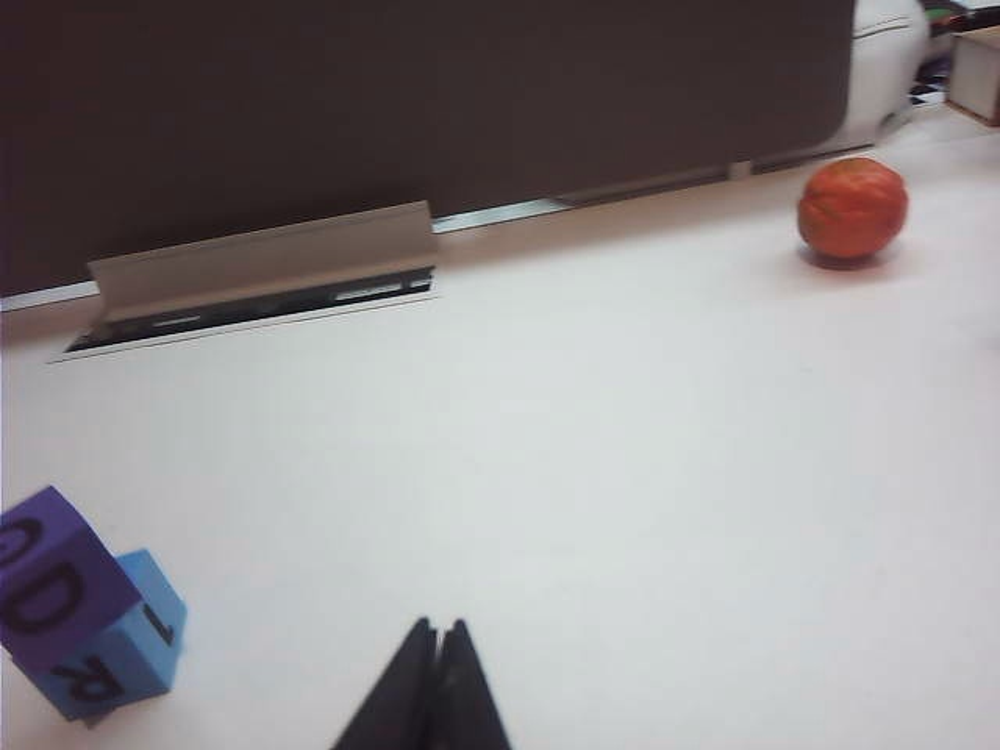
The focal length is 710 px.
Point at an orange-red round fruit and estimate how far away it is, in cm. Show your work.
Location: (852, 207)
Edge pixels: (853, 158), (853, 258)
Size in pixels = 258 - 158 = 100 px
Actual size ~ 7.4 cm
Depth = focal length * actual size / size in pixels = 710 * 7.4 / 100 = 52.5 cm
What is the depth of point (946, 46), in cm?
87.5
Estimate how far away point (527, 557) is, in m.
0.375
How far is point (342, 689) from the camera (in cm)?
32.9
